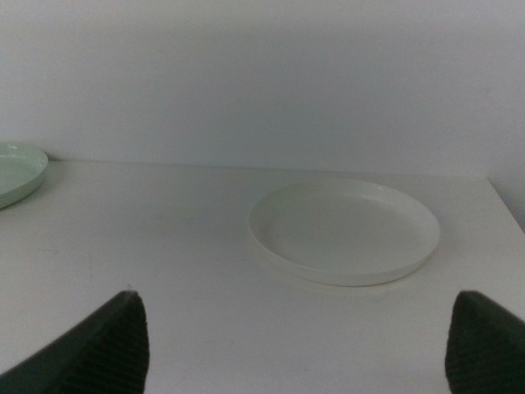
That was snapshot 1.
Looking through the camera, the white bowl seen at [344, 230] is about 50.3 centimeters away.
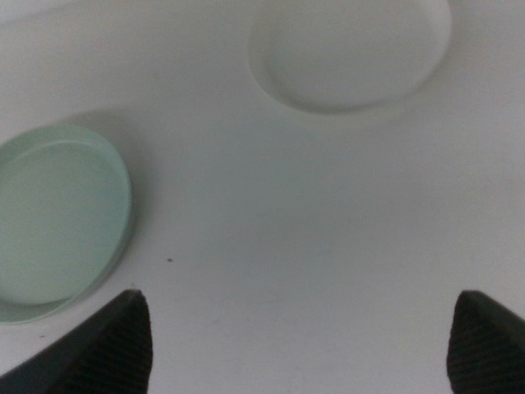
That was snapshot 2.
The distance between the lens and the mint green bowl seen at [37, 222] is 47.2 centimeters.
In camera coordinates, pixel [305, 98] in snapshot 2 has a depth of 45.4 centimeters.
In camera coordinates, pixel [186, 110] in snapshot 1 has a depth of 63.0 centimeters.
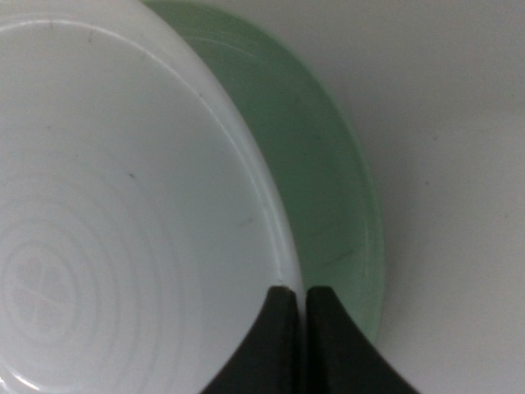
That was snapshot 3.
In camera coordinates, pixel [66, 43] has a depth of 13.5 centimeters.
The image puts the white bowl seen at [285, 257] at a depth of 18.5 centimeters.
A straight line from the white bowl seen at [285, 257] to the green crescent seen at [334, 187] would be 3.2 centimeters long.
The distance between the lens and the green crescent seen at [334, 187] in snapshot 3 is 18.4 centimeters.
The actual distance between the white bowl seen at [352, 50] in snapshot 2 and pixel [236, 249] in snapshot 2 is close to 21.5 centimeters.
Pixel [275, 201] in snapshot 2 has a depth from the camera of 42.4 centimeters.
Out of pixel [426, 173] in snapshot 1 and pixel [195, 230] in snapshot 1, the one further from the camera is pixel [426, 173] in snapshot 1.
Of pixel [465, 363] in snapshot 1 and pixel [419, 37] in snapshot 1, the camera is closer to pixel [465, 363] in snapshot 1.
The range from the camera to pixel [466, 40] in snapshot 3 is 16.8 centimeters.
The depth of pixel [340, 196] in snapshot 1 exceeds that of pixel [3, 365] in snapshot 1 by 21.8 centimeters.
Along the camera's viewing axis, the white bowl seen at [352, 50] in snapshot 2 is 46.1 centimeters out.
